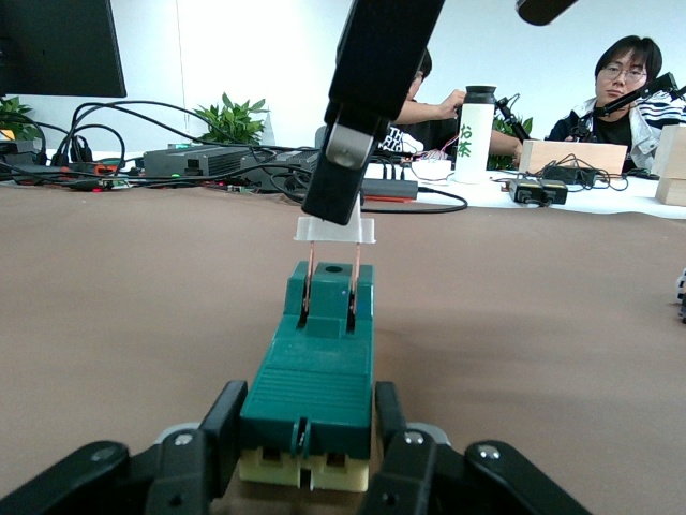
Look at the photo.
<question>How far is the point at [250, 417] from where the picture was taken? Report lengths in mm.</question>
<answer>Around 134 mm.</answer>
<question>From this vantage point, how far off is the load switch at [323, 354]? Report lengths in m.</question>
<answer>Roughly 0.167 m from the viewpoint.</answer>
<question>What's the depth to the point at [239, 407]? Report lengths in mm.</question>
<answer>Roughly 145 mm.</answer>
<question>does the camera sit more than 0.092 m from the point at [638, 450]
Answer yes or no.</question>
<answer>Yes.</answer>
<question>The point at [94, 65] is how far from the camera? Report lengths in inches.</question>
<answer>About 30.3 in from the camera.</answer>
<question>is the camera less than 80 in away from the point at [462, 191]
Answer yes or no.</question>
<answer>Yes.</answer>
